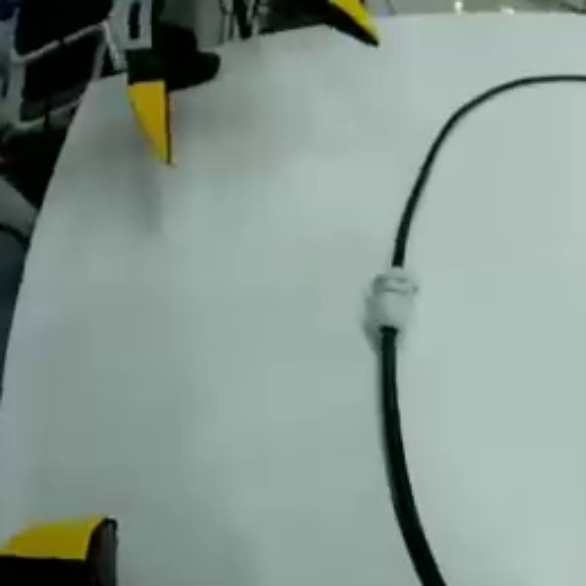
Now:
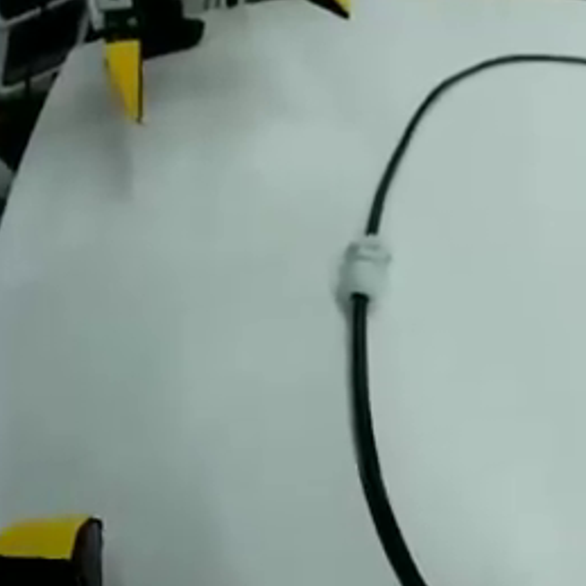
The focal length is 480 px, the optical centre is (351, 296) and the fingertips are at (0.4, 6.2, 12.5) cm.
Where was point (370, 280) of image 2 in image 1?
[398, 312]
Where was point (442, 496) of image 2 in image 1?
[472, 521]
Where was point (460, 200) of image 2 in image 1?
[483, 226]
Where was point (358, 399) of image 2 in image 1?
[389, 431]
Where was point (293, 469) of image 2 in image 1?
[325, 498]
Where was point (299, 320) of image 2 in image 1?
[329, 354]
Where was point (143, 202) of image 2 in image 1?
[171, 238]
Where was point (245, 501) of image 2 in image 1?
[278, 528]
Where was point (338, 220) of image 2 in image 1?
[364, 251]
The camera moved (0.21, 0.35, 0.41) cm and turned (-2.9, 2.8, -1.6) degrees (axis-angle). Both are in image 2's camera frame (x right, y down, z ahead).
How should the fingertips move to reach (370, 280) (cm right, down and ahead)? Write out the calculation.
Same point in image 1: (398, 312)
Lens distortion: small
With the camera's turn undone = (398, 312) rotated by (2.9, -2.8, 1.6) degrees = (374, 289)
Disparity in y = 289 - 280 = 9 px, too small to triangulate
Estimated depth ≈ 22.3 cm
Right of the camera = (x - centre x) * depth / focal length = (370 - 351) * 22.3 / 480 = 0.9 cm
Down from the camera = (y - centre y) * depth / focal length = (280 - 296) * 22.3 / 480 = -0.7 cm
Offset = (right, down, depth) - fingertips = (0.9, -0.7, 22.3) - (0.4, 6.2, 12.5) = (0.5, -6.9, 9.8) cm
Is that point where the fingertips would close? no
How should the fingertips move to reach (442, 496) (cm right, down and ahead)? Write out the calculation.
Same point in image 1: (472, 521)
Lens distortion: too large to triangulate
Estimated depth ≈ 17.3 cm
Right of the camera ≈ 3.5 cm
Down from the camera ≈ 7.8 cm
Offset = (right, down, depth) - fingertips = (3.5, 7.8, 17.3) - (0.4, 6.2, 12.5) = (3.1, 1.6, 4.8) cm
Is that point where the fingertips would close? no
